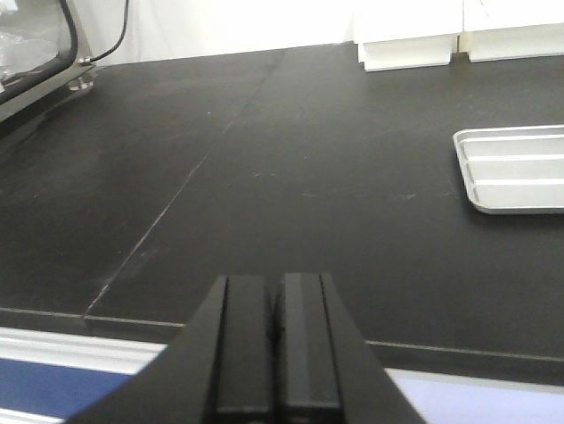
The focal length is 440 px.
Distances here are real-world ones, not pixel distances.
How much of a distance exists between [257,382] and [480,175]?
39.0cm

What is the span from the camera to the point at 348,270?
33.9 centimetres

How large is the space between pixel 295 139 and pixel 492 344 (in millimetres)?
338

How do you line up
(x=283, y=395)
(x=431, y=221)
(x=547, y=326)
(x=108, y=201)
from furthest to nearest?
(x=108, y=201) > (x=431, y=221) > (x=547, y=326) > (x=283, y=395)

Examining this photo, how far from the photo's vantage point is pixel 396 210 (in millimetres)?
392

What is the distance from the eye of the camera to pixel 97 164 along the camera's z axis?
0.58m

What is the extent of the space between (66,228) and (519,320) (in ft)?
1.36

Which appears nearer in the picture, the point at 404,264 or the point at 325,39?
the point at 404,264

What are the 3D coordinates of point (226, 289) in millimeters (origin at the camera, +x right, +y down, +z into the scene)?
(-14, 19, 109)

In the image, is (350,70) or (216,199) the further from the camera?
(350,70)

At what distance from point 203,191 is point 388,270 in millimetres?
225

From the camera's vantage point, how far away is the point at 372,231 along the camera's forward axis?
0.37 metres

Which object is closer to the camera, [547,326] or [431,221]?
[547,326]

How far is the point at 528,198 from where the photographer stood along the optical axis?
0.38m

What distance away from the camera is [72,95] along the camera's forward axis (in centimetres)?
86.6

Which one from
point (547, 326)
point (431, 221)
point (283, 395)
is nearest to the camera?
point (283, 395)

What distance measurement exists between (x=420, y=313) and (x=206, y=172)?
11.78 inches

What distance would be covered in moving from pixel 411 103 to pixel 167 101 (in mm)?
407

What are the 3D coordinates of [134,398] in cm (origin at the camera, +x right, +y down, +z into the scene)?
(-2.2, 2.8, 6.8)

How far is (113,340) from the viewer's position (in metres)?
0.35

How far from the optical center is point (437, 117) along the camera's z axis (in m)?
0.53

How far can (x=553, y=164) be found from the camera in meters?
0.41

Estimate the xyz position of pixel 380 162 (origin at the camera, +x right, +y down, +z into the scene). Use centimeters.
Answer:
(10.4, -5.2, 46.4)
